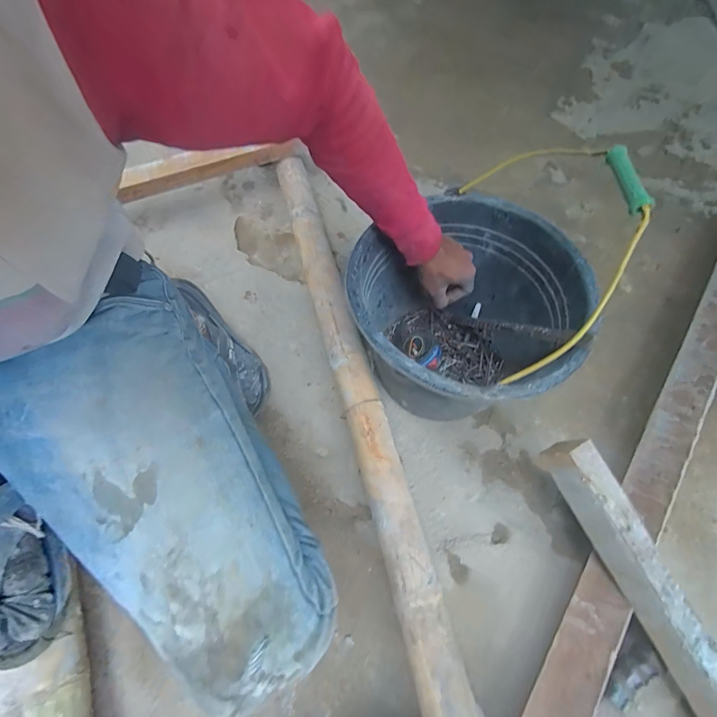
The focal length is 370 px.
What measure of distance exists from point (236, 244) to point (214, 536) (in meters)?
0.669

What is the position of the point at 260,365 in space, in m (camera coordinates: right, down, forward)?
(-0.169, 0.011, 0.637)

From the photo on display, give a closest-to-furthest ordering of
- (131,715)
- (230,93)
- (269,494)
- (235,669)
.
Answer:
(230,93) → (235,669) → (269,494) → (131,715)

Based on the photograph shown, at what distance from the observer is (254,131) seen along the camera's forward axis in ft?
0.898

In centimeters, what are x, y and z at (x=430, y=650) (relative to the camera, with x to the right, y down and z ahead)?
(8.2, 33.2, 41.8)

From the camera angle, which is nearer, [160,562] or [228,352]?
[160,562]

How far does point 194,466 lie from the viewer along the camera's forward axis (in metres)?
0.311

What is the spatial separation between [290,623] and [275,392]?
1.274 feet

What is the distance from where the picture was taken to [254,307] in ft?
2.360

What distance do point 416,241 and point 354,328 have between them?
0.653ft

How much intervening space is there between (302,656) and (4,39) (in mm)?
388

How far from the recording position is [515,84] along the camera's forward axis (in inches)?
37.64

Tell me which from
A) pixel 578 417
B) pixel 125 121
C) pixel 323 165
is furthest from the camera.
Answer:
pixel 578 417

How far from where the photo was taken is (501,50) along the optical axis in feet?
3.442

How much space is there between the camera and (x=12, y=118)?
160 millimetres

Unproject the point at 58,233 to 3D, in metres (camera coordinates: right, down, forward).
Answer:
(-0.182, -0.076, 0.223)

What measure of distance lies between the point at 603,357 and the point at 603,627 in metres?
0.415

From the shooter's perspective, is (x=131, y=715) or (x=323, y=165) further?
(x=131, y=715)

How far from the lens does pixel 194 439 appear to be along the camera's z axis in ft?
1.059

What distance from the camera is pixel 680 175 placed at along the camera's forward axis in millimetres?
825

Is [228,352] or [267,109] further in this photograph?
[228,352]

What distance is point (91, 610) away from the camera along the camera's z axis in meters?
0.495

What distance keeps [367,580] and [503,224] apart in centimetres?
53.7
